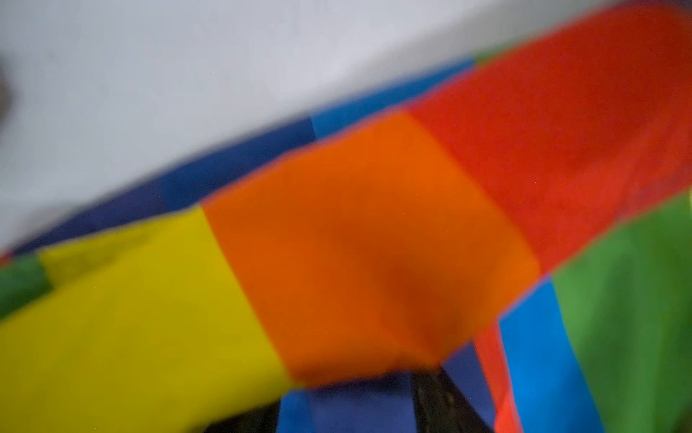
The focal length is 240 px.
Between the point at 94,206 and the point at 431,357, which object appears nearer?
the point at 431,357

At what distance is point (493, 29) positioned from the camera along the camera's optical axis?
10.6 cm

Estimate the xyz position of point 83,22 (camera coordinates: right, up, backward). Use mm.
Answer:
(-125, 84, -116)

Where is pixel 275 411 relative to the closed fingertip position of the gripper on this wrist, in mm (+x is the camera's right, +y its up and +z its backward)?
(-23, -14, 10)

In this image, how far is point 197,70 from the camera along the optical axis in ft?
0.374

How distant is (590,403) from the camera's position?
96mm

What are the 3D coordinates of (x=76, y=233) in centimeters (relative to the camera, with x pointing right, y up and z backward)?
(-12.6, -1.0, -11.4)

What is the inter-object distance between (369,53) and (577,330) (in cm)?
13.9

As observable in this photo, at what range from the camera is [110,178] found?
0.119m

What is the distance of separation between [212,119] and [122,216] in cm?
6.0

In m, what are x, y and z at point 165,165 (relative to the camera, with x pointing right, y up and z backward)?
(-0.087, 0.021, -0.117)

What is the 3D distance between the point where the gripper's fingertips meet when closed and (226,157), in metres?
0.092

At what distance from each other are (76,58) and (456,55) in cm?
17.9

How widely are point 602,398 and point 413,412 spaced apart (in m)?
0.074

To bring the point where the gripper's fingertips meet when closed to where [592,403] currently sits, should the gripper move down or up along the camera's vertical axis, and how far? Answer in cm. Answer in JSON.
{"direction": "down", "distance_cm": 2.0}

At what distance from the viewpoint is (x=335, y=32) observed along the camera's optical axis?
109mm

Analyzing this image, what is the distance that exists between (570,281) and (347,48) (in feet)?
0.427

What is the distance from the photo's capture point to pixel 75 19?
4.57 inches

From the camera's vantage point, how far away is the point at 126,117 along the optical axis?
11.7cm

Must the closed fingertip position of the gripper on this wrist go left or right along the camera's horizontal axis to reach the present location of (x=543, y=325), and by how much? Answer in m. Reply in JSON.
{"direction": "right", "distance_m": 0.081}

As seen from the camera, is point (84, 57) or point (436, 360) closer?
point (436, 360)

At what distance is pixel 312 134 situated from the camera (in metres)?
0.109

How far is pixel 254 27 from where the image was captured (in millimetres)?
111
